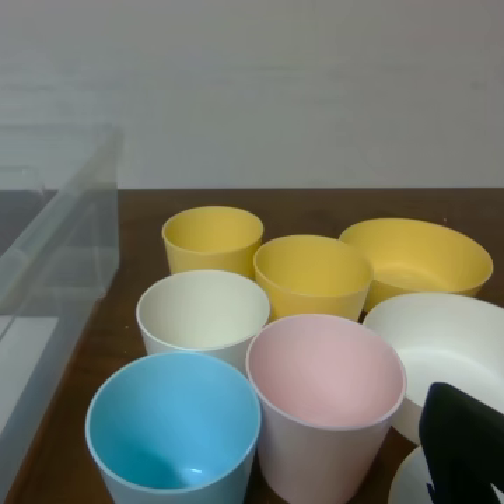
how much further does the gripper need to advance to be level with the pink cup at <328, 378>
Answer in inches. Just the number.
5.3
My fingers vs the white bowl at <468, 345>: how far apart, left to right in inches? Just the number. Use signs: + is right.
+7.6
Along the approach axis only, how far from the fingertips to the light blue cup at <175, 406> in inches? Just the number.
4.5
Does reaching the light blue cup at <175, 406> mean moving the hand left or right?
left
I need to line up with the pink cup at <328, 378>. How far sideways in inches? Just the number. Use signs: + is right.
+2.9
How far to go forward till I'm level with the white bowl at <468, 345> in inches? Just the number.
7.7
